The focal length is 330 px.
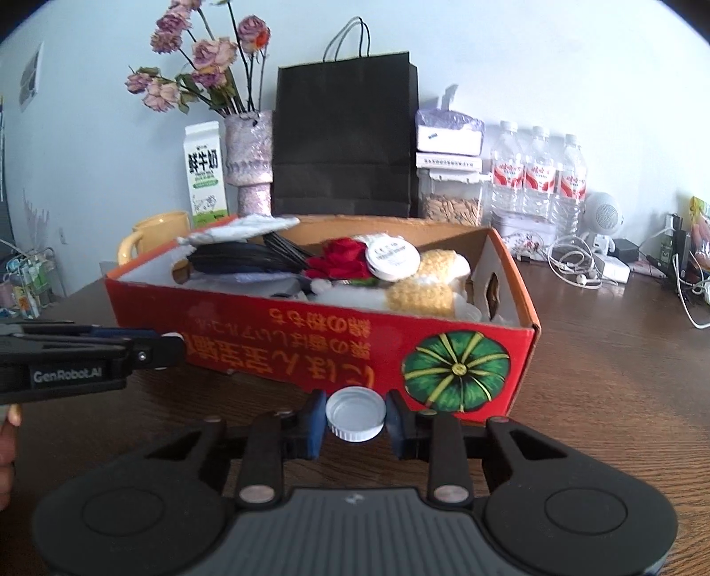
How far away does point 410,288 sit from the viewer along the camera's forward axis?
0.221 m

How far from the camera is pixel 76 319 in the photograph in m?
0.311

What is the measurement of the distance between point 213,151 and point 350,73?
29.1cm

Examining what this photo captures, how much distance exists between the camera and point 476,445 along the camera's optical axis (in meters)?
0.088

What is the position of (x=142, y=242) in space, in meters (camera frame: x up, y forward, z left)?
(0.112, 0.396, 0.308)

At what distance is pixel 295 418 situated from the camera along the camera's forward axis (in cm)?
9.9

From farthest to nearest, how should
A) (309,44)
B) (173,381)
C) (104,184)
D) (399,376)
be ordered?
(104,184), (309,44), (173,381), (399,376)

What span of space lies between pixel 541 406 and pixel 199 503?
218 millimetres

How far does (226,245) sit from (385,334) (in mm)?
160

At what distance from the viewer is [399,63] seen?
400mm

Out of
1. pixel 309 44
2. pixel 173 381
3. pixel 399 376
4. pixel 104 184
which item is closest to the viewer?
pixel 399 376

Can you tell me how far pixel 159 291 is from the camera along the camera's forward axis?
203mm

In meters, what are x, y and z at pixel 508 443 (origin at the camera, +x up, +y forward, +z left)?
(-0.031, 0.073, -0.039)

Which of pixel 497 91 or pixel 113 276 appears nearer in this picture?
pixel 113 276

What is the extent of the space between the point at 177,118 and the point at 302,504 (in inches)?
38.37

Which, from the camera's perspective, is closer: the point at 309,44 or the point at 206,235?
the point at 206,235

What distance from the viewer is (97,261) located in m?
1.062

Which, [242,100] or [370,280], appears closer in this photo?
[370,280]

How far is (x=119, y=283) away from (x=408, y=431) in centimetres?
24.7

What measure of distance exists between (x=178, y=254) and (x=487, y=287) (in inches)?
12.43

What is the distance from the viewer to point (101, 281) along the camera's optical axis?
423 mm

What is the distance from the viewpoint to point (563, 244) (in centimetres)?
51.2

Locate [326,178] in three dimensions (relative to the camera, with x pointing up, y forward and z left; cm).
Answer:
(24.9, 54.1, 5.2)
